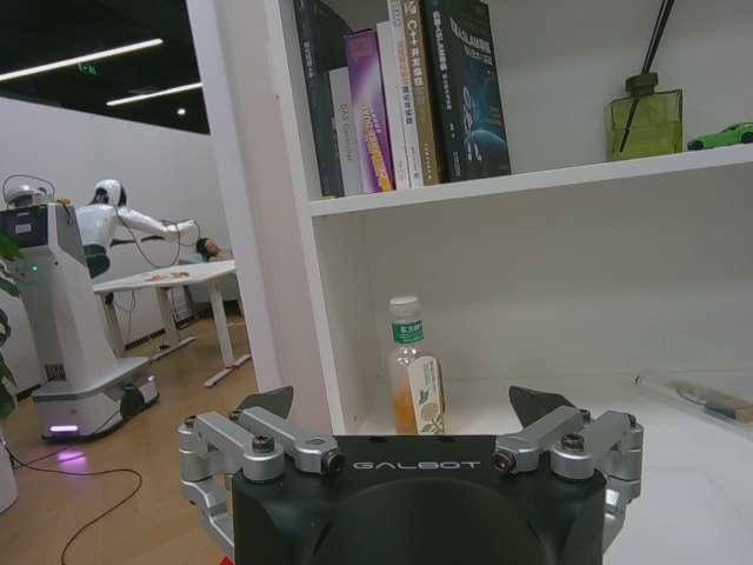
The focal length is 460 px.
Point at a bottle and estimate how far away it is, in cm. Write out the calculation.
Position in the image: (414, 373)
Edges: (387, 369), (437, 362)
Size in the image = √((437 − 387)² + (369 − 362)²) = 50 px
True size ≈ 6.9 cm
Distance from the camera = focal length × true size / size in the image = 460 × 6.9 / 50 = 63.5 cm
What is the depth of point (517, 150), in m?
0.73
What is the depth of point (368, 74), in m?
0.59
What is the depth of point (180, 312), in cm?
509.7
